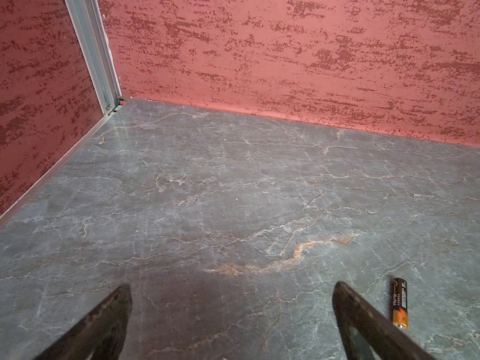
The battery is located 19.8 cm from the end effector's fingertips.
